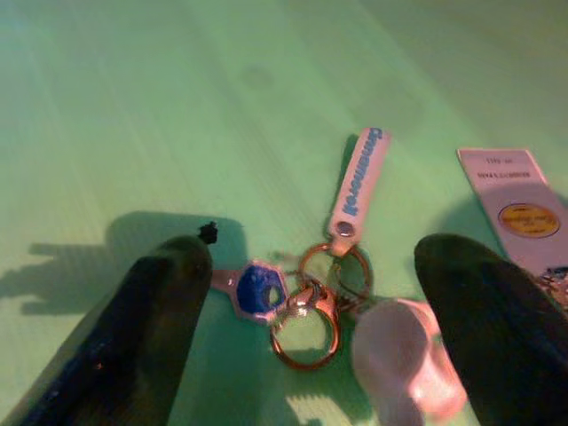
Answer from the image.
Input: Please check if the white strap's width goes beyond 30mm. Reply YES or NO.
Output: NO
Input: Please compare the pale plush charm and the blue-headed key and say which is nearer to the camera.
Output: pale plush charm
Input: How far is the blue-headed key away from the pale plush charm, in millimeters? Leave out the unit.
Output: 58
